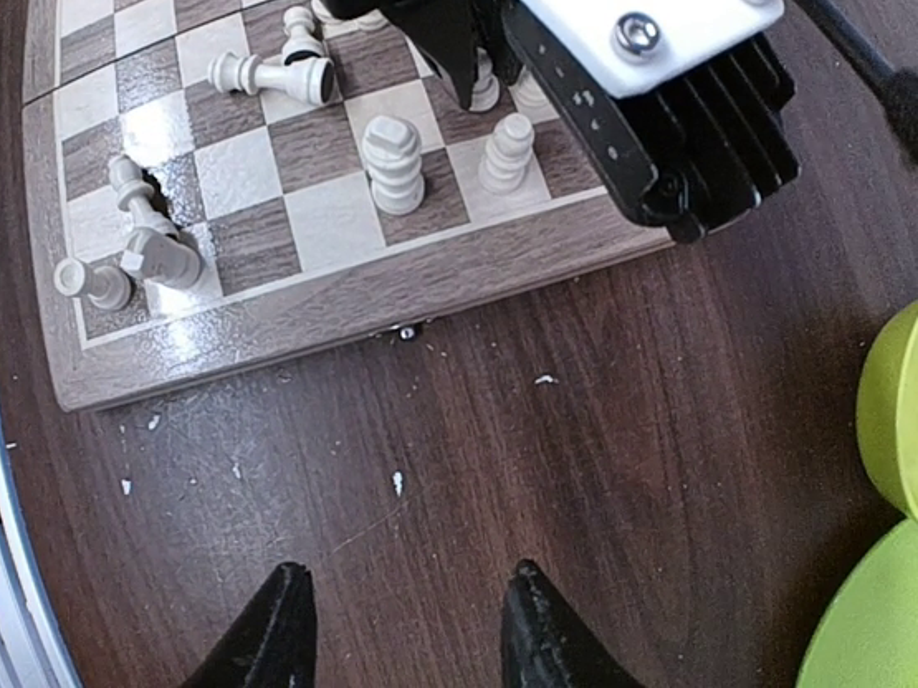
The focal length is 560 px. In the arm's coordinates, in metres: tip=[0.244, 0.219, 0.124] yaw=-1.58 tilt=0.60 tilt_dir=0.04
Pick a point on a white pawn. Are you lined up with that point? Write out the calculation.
White pawn: at (508, 157)
Where the gripper would land if lowered straight down: (415, 485)
Offset right in the picture ≈ 0.031 m
Offset up in the picture ≈ 0.105 m
Picture right, in the arm's axes = (cos(yaw), sin(yaw)) = (cos(-1.58), sin(-1.58)) = (-0.009, -1.000)
Picture up, in the arm's axes = (-sin(yaw), cos(yaw)) = (1.000, -0.009)
Move = offset right · picture right + offset up · picture up = 0.031 · (-0.009, -1.000) + 0.105 · (1.000, -0.009) = (0.105, -0.032) m
New position = tip + move = (0.244, 0.219) + (0.105, -0.032) = (0.349, 0.187) m
Distance to move = √(0.105² + (-0.032)²) = 0.110 m
Lined up (within 0.02 m)? 0.110 ≥ 0.02, so no
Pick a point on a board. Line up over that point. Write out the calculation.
Board: at (313, 270)
Where the gripper would land if lowered straight down: (415, 485)
Offset right in the picture ≈ -0.034 m
Offset up in the picture ≈ 0.079 m
Picture right, in the arm's axes = (cos(yaw), sin(yaw)) = (cos(-1.58), sin(-1.58)) = (-0.009, -1.000)
Picture up, in the arm's axes = (-sin(yaw), cos(yaw)) = (1.000, -0.009)
Move = offset right · picture right + offset up · picture up = -0.034 · (-0.009, -1.000) + 0.079 · (1.000, -0.009) = (0.079, 0.033) m
New position = tip + move = (0.244, 0.219) + (0.079, 0.033) = (0.323, 0.252) m
Distance to move = √(0.079² + 0.033²) = 0.086 m
Lined up before moving (within 0.02 m)? 0.086 ≥ 0.02, so no
